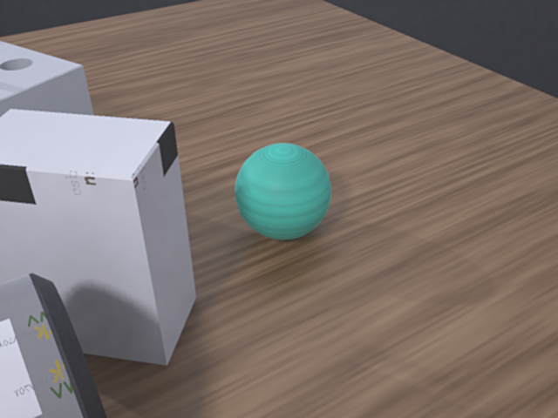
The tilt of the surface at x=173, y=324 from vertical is 0°.
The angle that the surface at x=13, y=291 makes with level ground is 14°.
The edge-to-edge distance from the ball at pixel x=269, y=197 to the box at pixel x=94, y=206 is 3.6cm.
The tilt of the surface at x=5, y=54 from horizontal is 0°.
